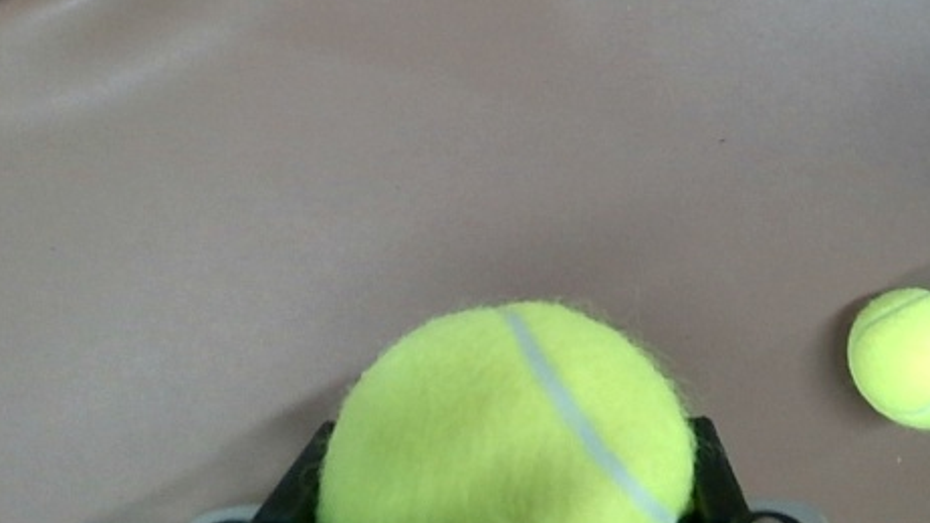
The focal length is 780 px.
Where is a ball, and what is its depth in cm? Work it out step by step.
Location: (507, 469)
Endpoints: (321, 474), (692, 474)
Span in the image = 692 − 321 = 371 px
Physical span ≈ 5.9 cm
Distance = focal length × physical span / span in the image = 780 × 5.9 / 371 = 12.4 cm
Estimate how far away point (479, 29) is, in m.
0.444
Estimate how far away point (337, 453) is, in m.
0.125
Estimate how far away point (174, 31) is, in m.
0.465
